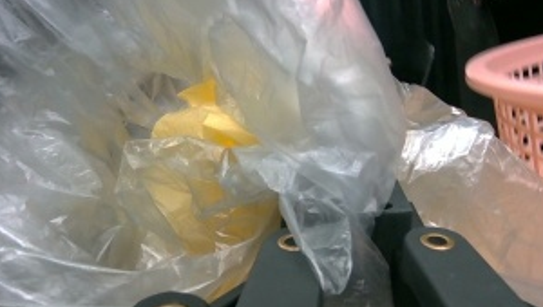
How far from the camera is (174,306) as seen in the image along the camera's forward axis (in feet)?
0.208

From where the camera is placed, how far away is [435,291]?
60 millimetres

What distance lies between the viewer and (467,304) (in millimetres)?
56

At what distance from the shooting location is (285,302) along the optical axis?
61 mm

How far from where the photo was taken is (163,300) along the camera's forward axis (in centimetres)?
6.5

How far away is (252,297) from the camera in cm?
6.3

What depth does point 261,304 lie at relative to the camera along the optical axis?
0.200 feet

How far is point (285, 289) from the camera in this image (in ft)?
0.211
